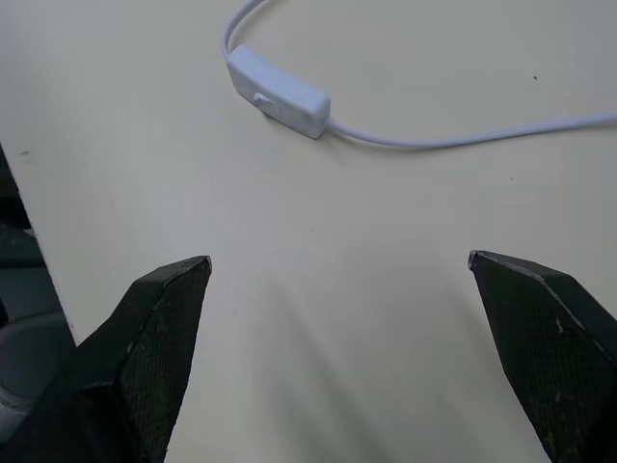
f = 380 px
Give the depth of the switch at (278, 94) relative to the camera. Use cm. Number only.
17.9
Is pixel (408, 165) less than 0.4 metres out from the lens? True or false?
True.
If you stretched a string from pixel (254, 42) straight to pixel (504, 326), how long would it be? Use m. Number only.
0.197
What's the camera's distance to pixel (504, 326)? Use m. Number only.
0.085
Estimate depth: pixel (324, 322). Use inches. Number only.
6.5
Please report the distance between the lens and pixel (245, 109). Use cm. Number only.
20.3
